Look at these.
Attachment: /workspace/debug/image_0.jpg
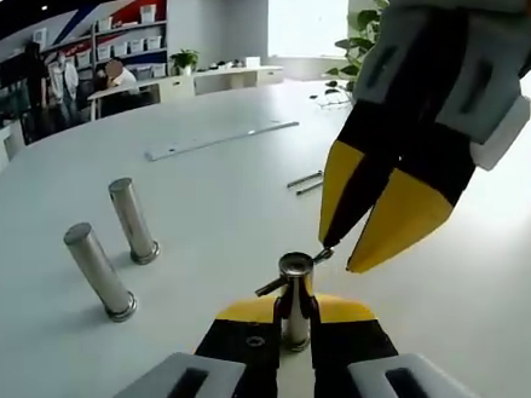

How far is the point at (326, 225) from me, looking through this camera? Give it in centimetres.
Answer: 10.8
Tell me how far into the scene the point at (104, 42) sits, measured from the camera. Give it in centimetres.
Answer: 359.7
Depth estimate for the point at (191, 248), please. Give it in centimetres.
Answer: 19.9
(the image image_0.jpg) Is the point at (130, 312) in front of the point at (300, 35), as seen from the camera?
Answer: Yes
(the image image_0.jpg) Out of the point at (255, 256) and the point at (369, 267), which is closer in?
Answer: point at (369, 267)
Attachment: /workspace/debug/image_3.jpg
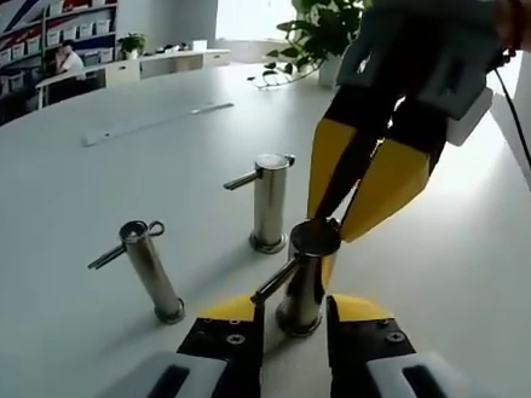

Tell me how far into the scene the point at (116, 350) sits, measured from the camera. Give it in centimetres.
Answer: 10.6
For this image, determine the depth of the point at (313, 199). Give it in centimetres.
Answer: 11.2
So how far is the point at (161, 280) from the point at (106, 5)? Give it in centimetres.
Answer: 568.0
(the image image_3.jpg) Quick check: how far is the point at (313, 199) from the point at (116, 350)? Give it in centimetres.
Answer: 13.5
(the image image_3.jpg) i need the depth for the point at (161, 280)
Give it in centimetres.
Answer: 11.1
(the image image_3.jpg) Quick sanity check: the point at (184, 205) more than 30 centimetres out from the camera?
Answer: No
